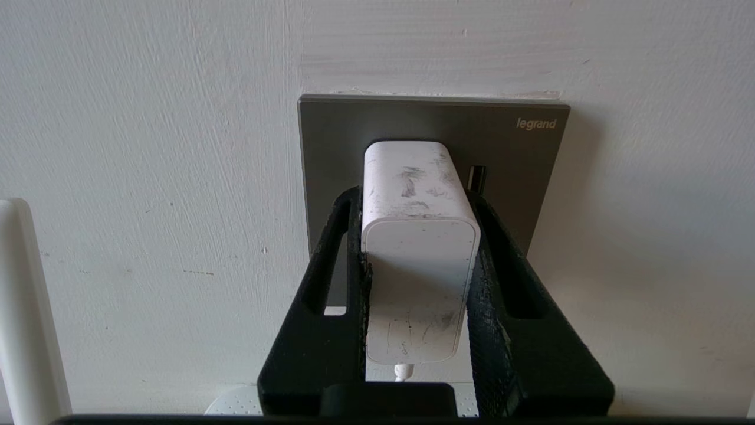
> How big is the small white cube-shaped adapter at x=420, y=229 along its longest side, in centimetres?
7.0 centimetres
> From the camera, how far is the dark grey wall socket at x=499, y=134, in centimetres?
12.8 centimetres
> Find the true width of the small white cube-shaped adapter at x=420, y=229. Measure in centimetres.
2.8 centimetres
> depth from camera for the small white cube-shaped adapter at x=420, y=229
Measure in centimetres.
9.5 centimetres
